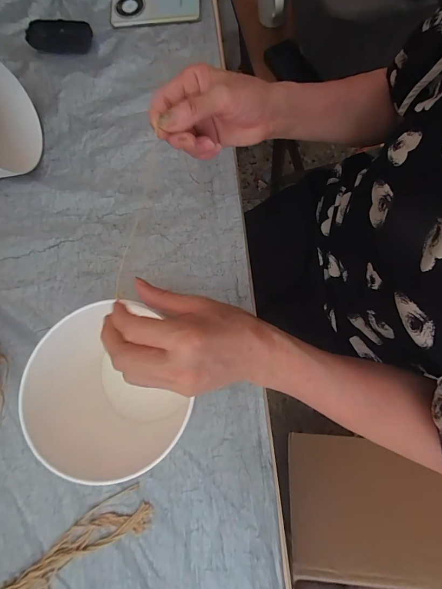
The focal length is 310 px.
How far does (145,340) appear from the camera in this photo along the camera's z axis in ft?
0.828

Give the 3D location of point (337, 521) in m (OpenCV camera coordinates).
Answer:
(0.232, 0.427, 0.661)

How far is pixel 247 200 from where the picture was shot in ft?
3.609

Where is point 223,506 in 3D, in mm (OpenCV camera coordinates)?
(7, 253, 428)

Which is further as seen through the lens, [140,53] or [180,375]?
[140,53]

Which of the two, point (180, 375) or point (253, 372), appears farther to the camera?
point (253, 372)

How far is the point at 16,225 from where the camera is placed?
0.485 metres

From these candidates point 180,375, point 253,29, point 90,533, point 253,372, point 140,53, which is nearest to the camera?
point 180,375

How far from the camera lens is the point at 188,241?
460 millimetres

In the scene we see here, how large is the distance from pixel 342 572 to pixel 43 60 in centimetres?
101.1

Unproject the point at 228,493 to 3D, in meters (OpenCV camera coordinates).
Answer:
(0.013, 0.238, 0.427)

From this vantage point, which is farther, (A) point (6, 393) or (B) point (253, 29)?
(B) point (253, 29)

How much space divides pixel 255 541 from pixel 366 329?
28.9 centimetres

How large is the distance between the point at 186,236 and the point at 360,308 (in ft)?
0.861

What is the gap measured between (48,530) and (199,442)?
210 mm

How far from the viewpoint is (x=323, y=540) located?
24.85 inches

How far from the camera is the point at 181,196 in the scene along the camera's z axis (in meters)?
0.466

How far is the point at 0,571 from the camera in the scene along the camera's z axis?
1.480 ft

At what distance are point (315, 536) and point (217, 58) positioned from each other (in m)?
0.890

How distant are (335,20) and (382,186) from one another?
42.8 centimetres

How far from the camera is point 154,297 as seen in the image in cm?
28.8

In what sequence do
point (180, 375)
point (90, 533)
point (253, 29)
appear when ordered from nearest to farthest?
1. point (180, 375)
2. point (90, 533)
3. point (253, 29)

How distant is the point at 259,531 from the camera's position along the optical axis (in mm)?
417
